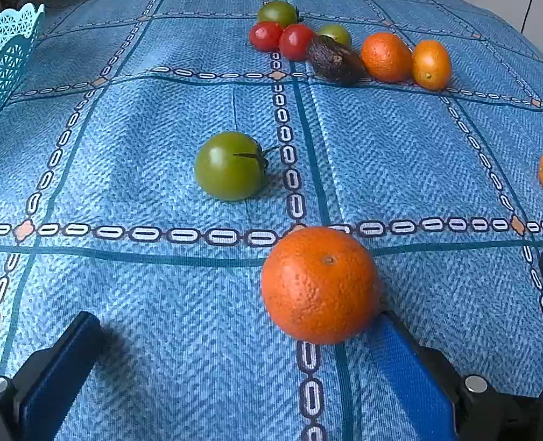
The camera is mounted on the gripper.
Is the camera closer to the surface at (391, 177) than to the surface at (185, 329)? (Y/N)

N.

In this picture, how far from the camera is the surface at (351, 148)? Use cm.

About 16.9 centimeters.

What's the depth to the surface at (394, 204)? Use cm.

About 14.9 centimeters.

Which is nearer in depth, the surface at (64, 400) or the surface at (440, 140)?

The surface at (64, 400).

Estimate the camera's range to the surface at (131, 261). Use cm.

About 12.1 centimeters.

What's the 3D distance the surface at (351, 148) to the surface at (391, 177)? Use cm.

About 2.7 centimeters.

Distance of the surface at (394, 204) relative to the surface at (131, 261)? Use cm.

About 11.9 centimeters.

